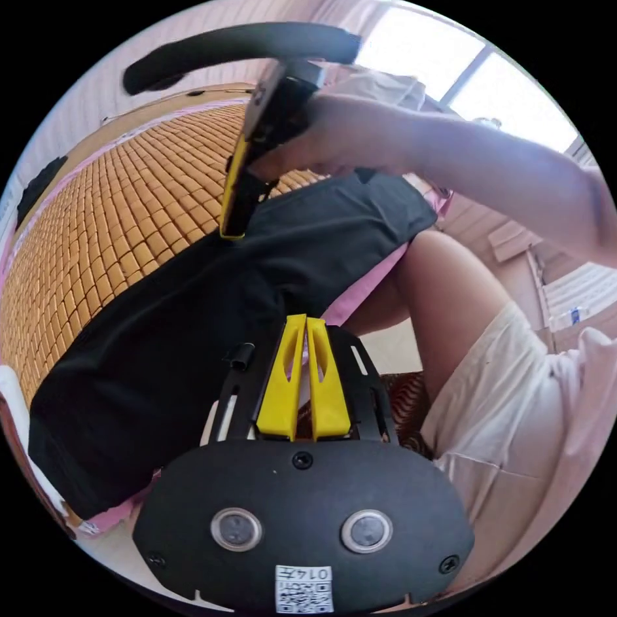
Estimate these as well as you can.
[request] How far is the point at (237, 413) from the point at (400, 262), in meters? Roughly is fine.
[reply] Around 0.42 m.
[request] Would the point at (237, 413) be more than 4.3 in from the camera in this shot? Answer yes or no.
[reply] no
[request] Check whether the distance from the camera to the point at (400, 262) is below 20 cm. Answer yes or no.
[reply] no
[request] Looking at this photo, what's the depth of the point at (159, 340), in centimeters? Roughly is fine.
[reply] The depth is 16 cm.
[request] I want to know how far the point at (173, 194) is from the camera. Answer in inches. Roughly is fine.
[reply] The camera is 9 in from the point at (173, 194).
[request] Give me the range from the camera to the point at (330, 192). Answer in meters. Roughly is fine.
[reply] 0.31 m, roughly.
